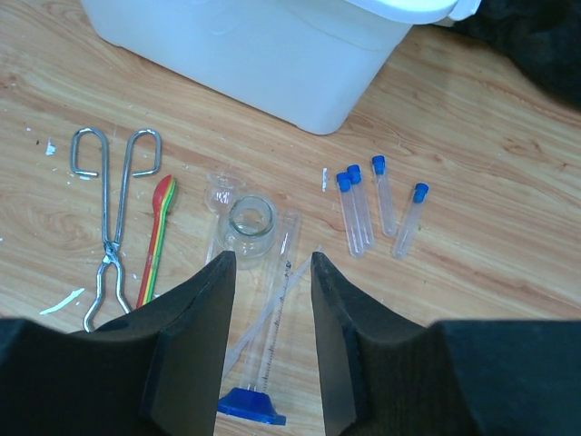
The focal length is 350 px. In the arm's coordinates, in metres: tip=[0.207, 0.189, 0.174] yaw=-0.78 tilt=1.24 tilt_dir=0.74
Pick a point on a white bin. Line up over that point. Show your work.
White bin: at (300, 59)
Where the gripper would land: (246, 308)
Error right in the image ≈ 0.026 m
Error up in the image ≈ 0.177 m
Image right, in the arm's axes = (cos(yaw), sin(yaw)) = (cos(-0.78), sin(-0.78)) = (0.711, -0.703)
Image up, in the arm's axes = (-sin(yaw), cos(yaw)) = (0.703, 0.711)
Move = error right × image right + error up × image up = 0.026 × (0.711, -0.703) + 0.177 × (0.703, 0.711) = (0.143, 0.108) m
Goal = tip + move = (0.207, 0.189) + (0.143, 0.108) = (0.350, 0.297) m
Length of the move = √(0.143² + 0.108²) = 0.179 m
Lined up already (within 0.02 m)? 0.179 ≥ 0.02, so no
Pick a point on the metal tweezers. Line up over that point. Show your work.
Metal tweezers: at (112, 245)
Where the gripper would land: (246, 308)
Error right in the image ≈ -0.114 m
Error up in the image ≈ 0.046 m
Image right, in the arm's axes = (cos(yaw), sin(yaw)) = (cos(-0.78), sin(-0.78)) = (0.711, -0.703)
Image up, in the arm's axes = (-sin(yaw), cos(yaw)) = (0.703, 0.711)
Move = error right × image right + error up × image up = -0.114 × (0.711, -0.703) + 0.046 × (0.703, 0.711) = (-0.049, 0.113) m
Goal = tip + move = (0.207, 0.189) + (-0.049, 0.113) = (0.158, 0.302) m
Length of the move = √((-0.049)² + 0.113²) = 0.123 m
Lined up already (within 0.02 m)? 0.123 ≥ 0.02, so no
